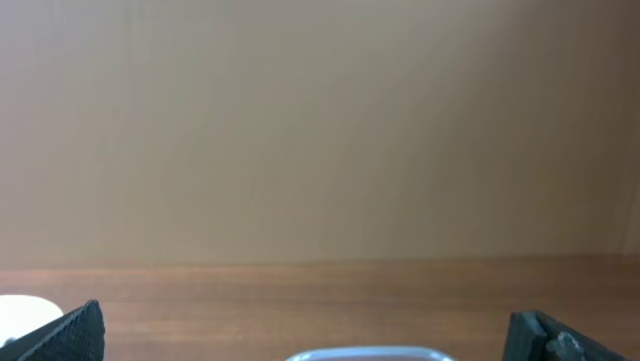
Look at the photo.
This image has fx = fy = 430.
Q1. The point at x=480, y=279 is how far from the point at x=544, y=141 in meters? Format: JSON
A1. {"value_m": 0.222}

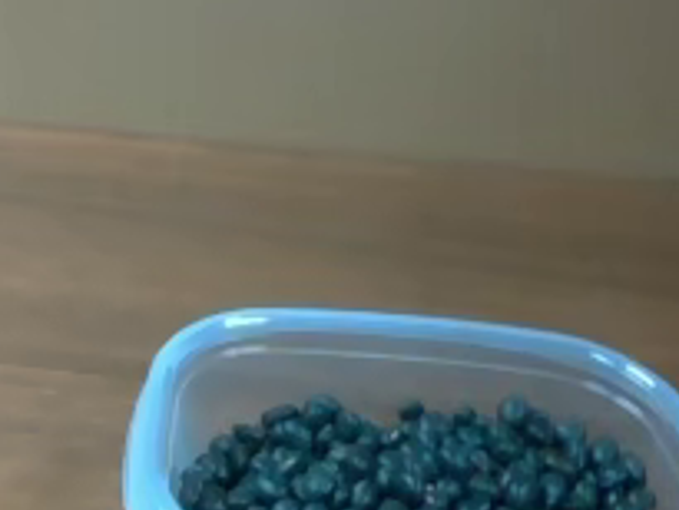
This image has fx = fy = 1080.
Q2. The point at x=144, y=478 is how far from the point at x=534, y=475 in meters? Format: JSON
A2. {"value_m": 0.116}

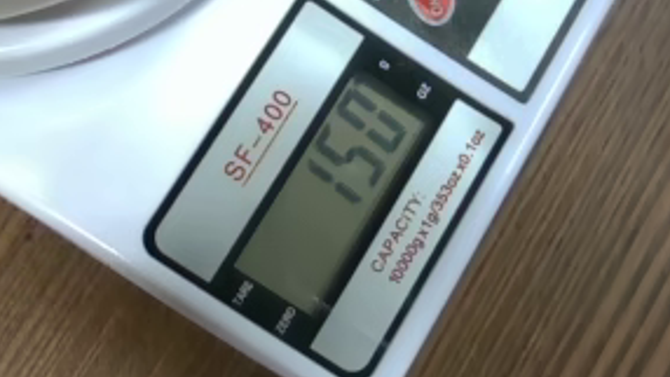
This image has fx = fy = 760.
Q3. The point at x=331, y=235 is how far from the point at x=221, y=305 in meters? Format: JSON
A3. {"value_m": 0.028}

